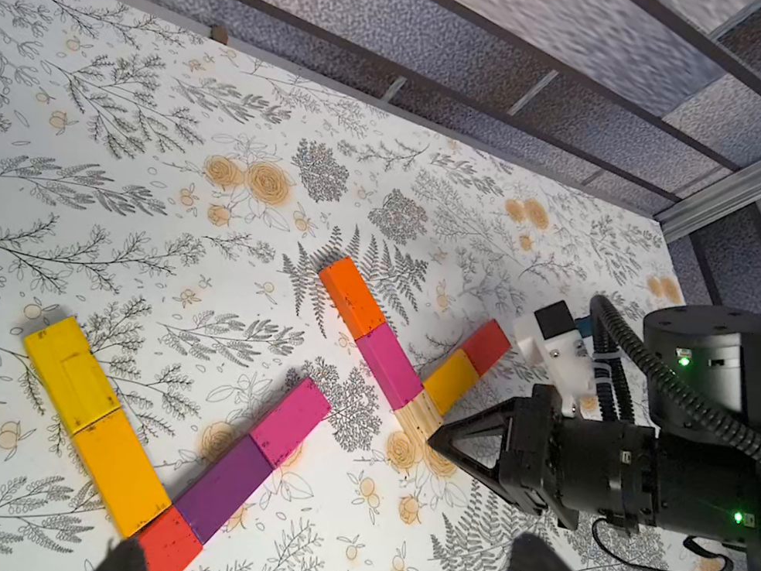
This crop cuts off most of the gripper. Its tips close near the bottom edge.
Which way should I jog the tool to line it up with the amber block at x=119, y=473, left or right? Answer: That's left.
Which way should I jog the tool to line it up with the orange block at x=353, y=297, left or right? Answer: That's right.
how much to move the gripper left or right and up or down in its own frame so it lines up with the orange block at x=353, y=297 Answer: In the gripper's own frame, pointing the fingers straight at the orange block at x=353, y=297 calls for a shift of 25 mm right and 126 mm down.
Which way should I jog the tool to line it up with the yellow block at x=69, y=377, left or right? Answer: That's left.
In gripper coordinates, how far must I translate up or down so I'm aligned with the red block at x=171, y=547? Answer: The TCP, moving up or down in gripper coordinates to center on the red block at x=171, y=547, needs to go 174 mm down.
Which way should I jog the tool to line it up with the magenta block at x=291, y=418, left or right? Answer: That's left.
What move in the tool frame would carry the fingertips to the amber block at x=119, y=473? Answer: The fingertips will meet the amber block at x=119, y=473 after a gripper-frame move of 113 mm left, 141 mm down and 148 mm forward.
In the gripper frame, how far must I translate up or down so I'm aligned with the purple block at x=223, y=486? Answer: The TCP, moving up or down in the gripper frame to center on the purple block at x=223, y=486, needs to go 168 mm down.
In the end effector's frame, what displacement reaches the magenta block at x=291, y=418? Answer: It's 21 mm left, 161 mm down and 212 mm forward.
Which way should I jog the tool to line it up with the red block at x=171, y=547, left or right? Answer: That's left.
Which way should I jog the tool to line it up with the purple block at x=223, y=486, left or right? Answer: That's left.
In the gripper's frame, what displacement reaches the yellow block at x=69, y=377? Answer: The fingertips will meet the yellow block at x=69, y=377 after a gripper-frame move of 144 mm left, 101 mm down and 176 mm forward.
